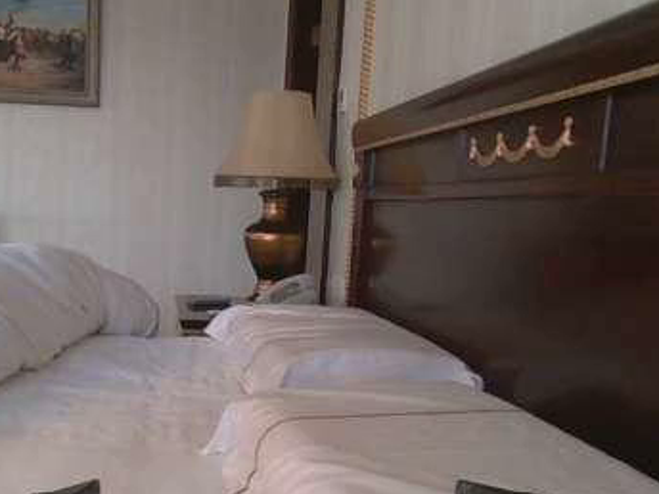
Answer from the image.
Query: I want to know how far the pillows near column 349, row 360 is from the camera. Measure in m.
Result: 1.33
Query: Depth of the spot at column 430, row 487 from the viewer (m)?
Result: 0.68
Query: From this vantage point, how far off is the spot at column 159, row 418 (m)?
Result: 1.22
Query: What distance is the spot at column 441, row 316 from the camera at (m)?
Result: 1.57
